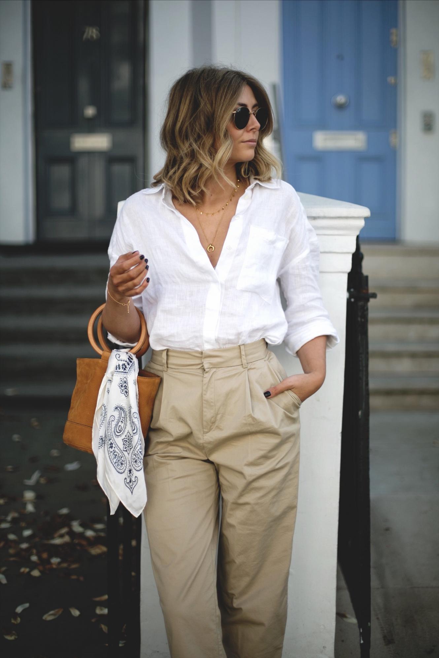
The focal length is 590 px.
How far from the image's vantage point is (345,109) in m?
6.18

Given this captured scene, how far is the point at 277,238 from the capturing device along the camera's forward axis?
61.2 inches

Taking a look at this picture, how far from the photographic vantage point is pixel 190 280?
4.88ft

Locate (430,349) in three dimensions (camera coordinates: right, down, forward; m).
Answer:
(1.69, 0.17, 4.75)

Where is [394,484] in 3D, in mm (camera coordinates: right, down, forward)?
(985, 873, 3328)

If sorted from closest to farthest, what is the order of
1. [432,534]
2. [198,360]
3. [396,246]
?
[198,360], [432,534], [396,246]

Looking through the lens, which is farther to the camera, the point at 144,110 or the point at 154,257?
the point at 144,110

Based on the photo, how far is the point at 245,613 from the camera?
1533mm

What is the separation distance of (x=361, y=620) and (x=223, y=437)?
0.86 m

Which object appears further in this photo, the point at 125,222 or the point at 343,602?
the point at 343,602

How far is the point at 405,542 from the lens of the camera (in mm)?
2705

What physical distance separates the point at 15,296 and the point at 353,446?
13.5ft

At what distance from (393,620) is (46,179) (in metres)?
5.61

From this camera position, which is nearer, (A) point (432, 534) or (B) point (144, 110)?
(A) point (432, 534)

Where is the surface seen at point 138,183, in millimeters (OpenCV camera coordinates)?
(-875, -1568, 6398)

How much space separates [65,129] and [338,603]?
18.3 ft

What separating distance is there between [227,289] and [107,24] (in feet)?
19.0

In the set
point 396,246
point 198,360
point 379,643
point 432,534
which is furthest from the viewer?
point 396,246

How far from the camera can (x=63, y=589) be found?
98.7 inches

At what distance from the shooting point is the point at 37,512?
124 inches

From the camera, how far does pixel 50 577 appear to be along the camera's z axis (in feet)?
8.53

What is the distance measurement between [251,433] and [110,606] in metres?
0.79

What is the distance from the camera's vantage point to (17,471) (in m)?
3.65
